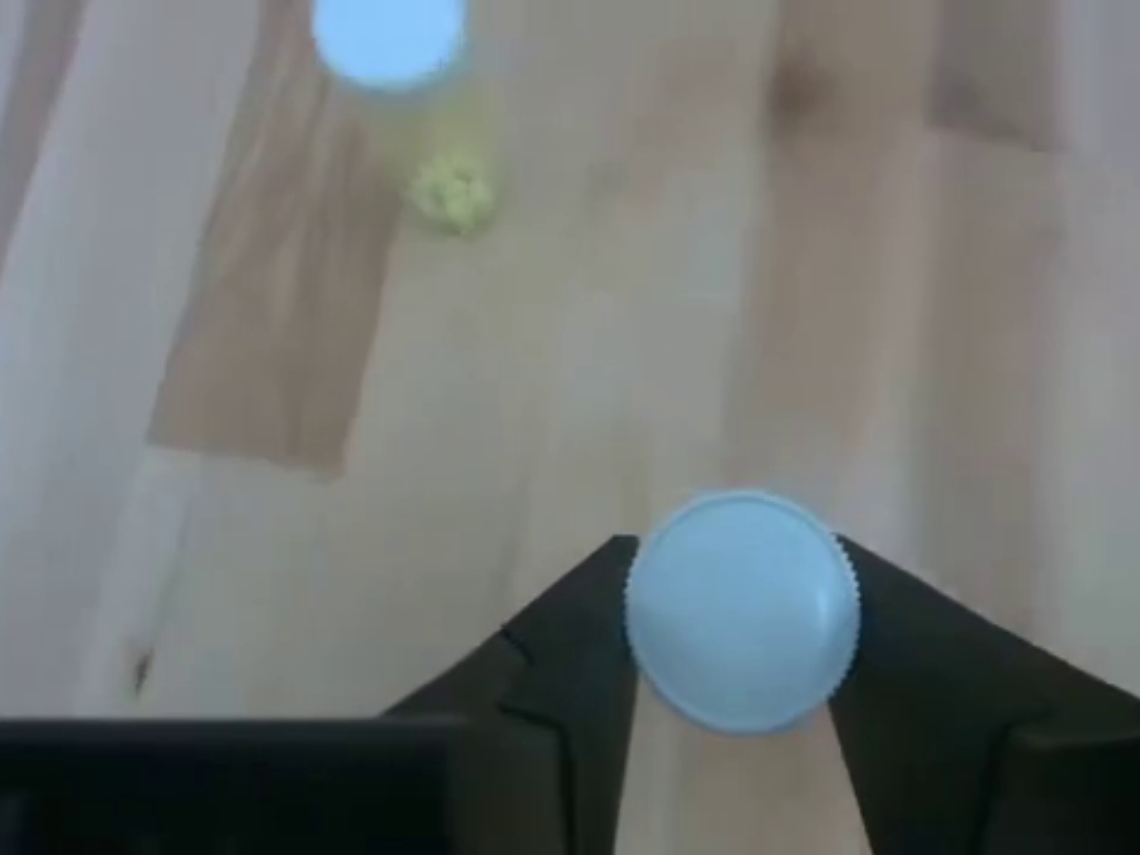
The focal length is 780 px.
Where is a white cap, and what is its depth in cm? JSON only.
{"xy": [742, 609], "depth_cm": 9.6}
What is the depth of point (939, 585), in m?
0.186
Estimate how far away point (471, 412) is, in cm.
18.8
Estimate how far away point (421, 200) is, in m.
0.191
